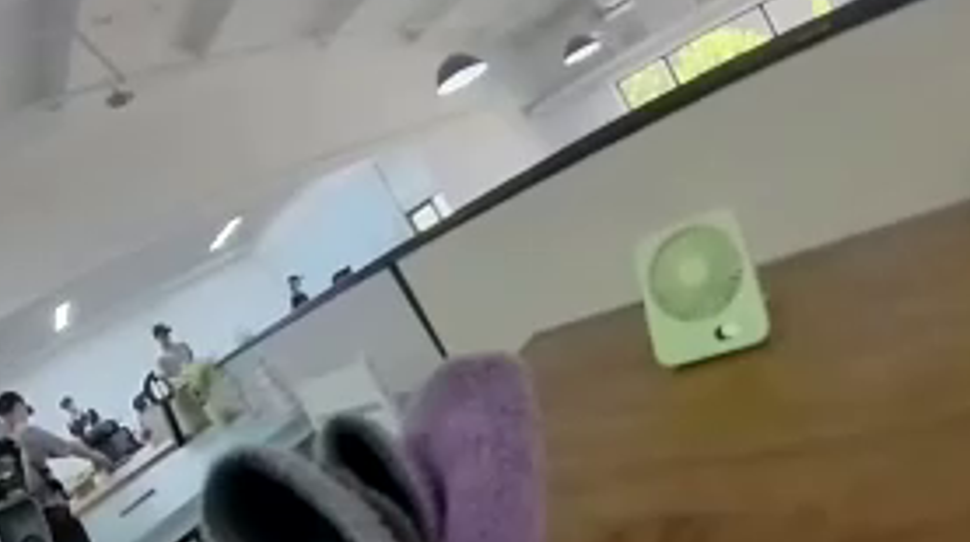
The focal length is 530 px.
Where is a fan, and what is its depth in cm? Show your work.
Location: (698, 288)
Edges: (643, 304), (755, 276)
Span in the image = √((755 − 643)² + (304 − 276)²) = 115 px
Real span ≈ 13.0 cm
Distance from the camera = focal length × real span ÷ span in the image = 530 × 13.0 ÷ 115 = 59.9 cm
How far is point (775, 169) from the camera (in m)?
0.64
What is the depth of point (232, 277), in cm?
504.3
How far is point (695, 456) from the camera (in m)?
0.42
